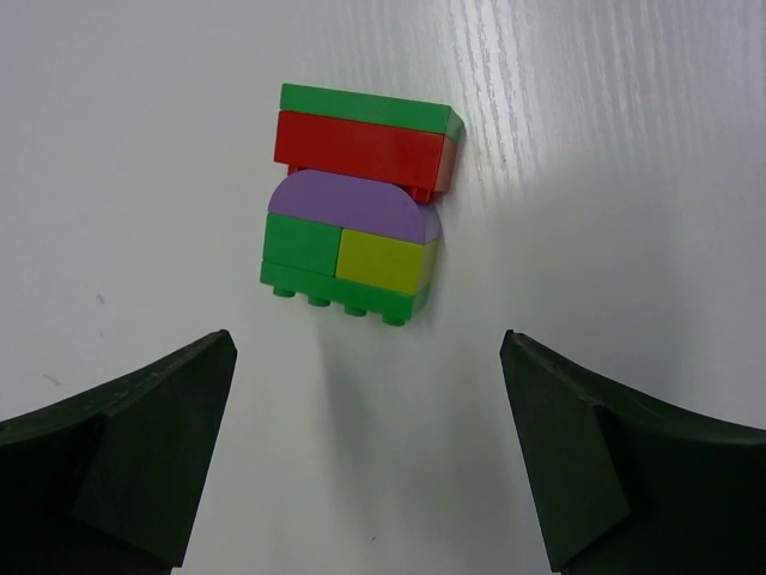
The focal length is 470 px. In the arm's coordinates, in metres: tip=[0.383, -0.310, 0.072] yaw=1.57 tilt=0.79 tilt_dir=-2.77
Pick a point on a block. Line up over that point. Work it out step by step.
Block: pixel (356, 204)
Where the gripper would land: (400, 324)
Gap right in the image ≈ -0.014 m
Gap up in the image ≈ 0.046 m
Image right, in the arm's axes = (cos(yaw), sin(yaw)) = (cos(1.57), sin(1.57)) = (0.001, 1.000)
Image up, in the arm's axes = (-sin(yaw), cos(yaw)) = (-1.000, 0.001)
Move = gap right · image right + gap up · image up = -0.014 · (0.001, 1.000) + 0.046 · (-1.000, 0.001) = (-0.046, -0.014) m
Target = tip + move = (0.383, -0.310) + (-0.046, -0.014) = (0.337, -0.324) m
Length of the move = √((-0.046)² + (-0.014)²) = 0.048 m
Already lined up (within 0.02 m)? 0.048 ≥ 0.02, so no
